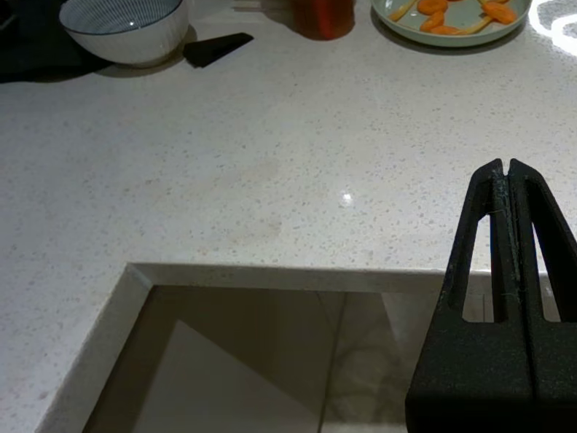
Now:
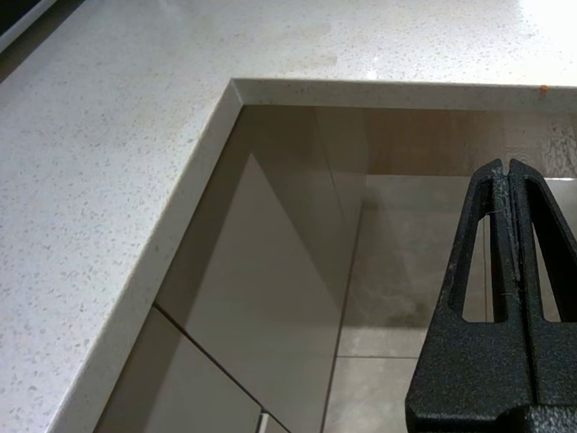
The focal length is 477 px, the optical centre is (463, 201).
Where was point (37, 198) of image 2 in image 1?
out of view
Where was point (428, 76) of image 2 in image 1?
[406, 259]
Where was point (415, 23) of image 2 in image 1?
[393, 160]
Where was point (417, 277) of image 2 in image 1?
[409, 359]
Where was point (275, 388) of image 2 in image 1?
out of view
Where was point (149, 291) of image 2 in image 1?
out of view
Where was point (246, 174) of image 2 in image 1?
[167, 358]
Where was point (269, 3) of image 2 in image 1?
[200, 124]
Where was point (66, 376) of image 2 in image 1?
out of view
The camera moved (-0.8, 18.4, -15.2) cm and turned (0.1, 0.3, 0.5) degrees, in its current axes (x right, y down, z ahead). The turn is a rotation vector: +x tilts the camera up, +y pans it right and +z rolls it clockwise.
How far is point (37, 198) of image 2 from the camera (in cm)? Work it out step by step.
Match in image 1: out of view, so can't triangulate
Depth ≈ 40.7 cm
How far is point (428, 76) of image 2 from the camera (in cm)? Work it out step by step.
Match in image 1: (406, 259)
Lens distortion: small
Without the rotation = (406, 259) rotated by (-0.1, -0.3, -0.5) degrees = (404, 260)
Shift in y = 260 - 76 = 184 px
Pixels from centre = 260 - 201 = 59 px
Depth = (focal length * move down - pixels from centre * move ahead) / shift = (477 * 18.4 - 59 * (-15.2)) / 184 = (8776.8 - (-896.8)) / 184 = 9673.6 / 184 = 52.6 cm
